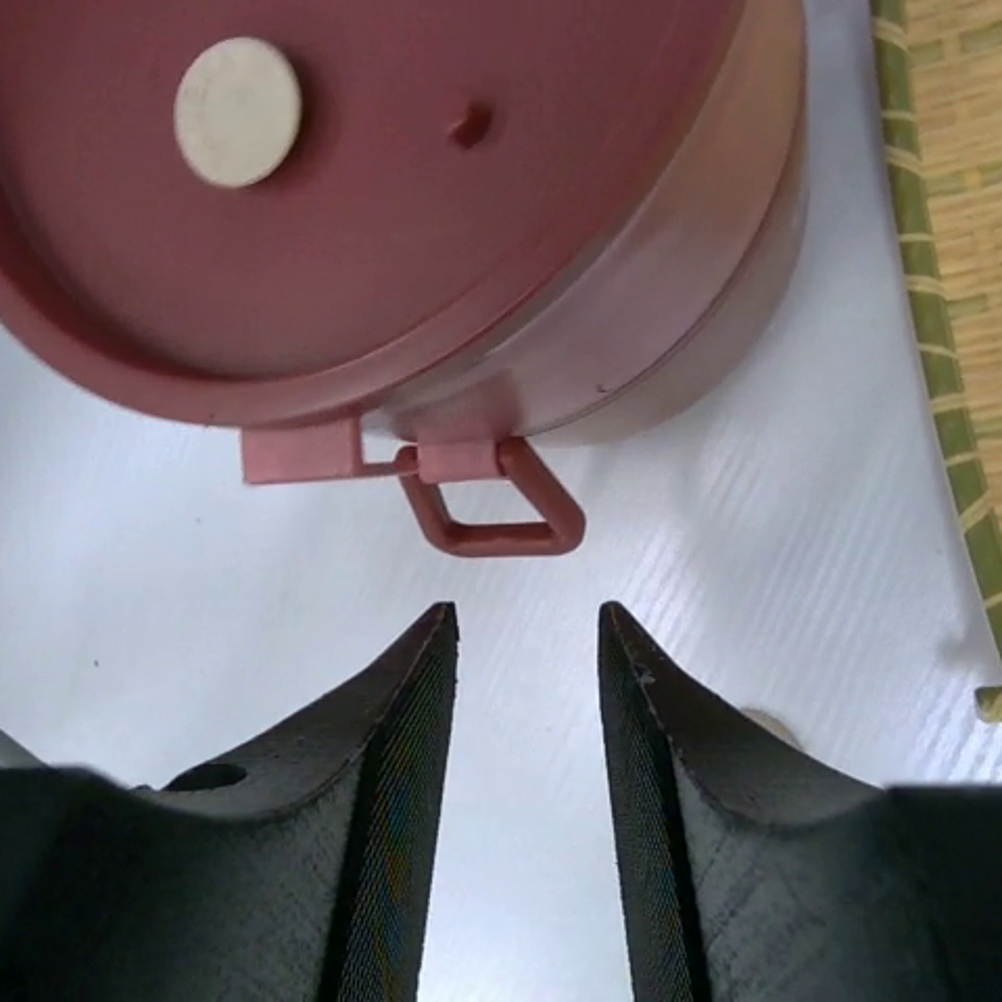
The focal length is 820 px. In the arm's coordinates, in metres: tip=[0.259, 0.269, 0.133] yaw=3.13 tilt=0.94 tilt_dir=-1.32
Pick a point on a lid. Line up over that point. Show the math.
Lid: at (456, 145)
Going straight down, the gripper lands at: (654, 580)
Offset right in the picture ≈ 0.004 m
Offset up in the picture ≈ 0.068 m
Picture right, in the arm's axes = (cos(yaw), sin(yaw)) = (cos(3.13), sin(3.13)) = (-1.000, 0.012)
Picture up, in the arm's axes = (-sin(yaw), cos(yaw)) = (-0.012, -1.000)
Move = offset right · picture right + offset up · picture up = 0.004 · (-1.000, 0.012) + 0.068 · (-0.012, -1.000) = (-0.005, -0.068) m
New position = tip + move = (0.259, 0.269) + (-0.005, -0.068) = (0.254, 0.201) m
Length of the move = √((-0.005)² + (-0.068)²) = 0.068 m
Lined up already (within 0.02 m)? 0.068 ≥ 0.02, so no
